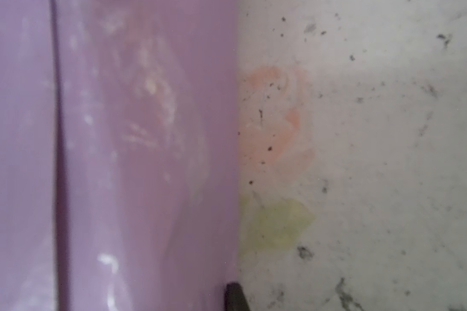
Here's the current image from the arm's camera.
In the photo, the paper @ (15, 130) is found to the left of the gripper.
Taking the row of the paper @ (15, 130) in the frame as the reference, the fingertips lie below it.
